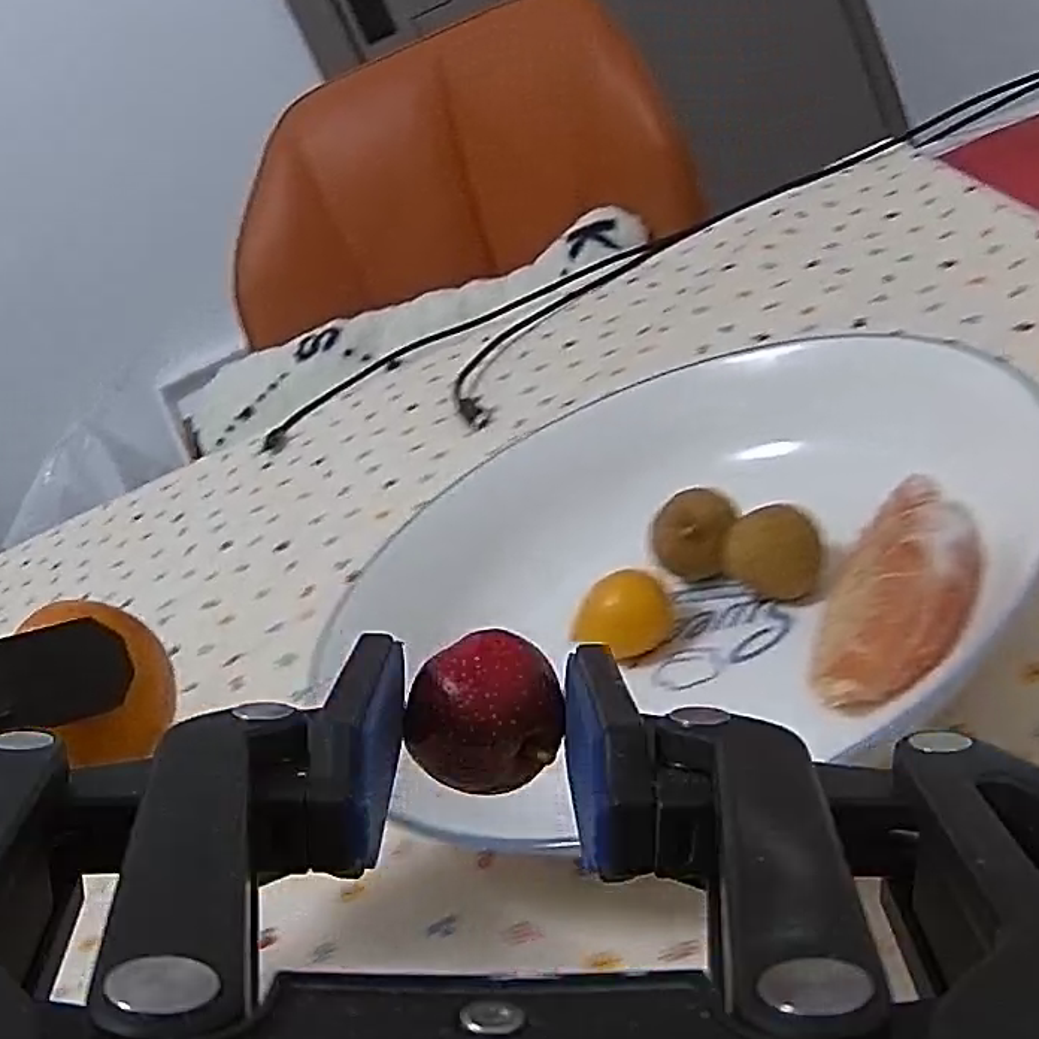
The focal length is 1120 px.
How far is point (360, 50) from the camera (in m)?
1.715
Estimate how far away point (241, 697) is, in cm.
37.5
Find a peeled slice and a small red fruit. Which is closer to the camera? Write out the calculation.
Peeled slice: at (903, 594), depth ≈ 23.9 cm
Small red fruit: at (479, 721), depth ≈ 12.7 cm
Comparison: 12.7 < 23.9
Answer: small red fruit
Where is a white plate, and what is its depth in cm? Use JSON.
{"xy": [820, 426], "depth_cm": 33.1}
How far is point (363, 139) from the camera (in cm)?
105.2
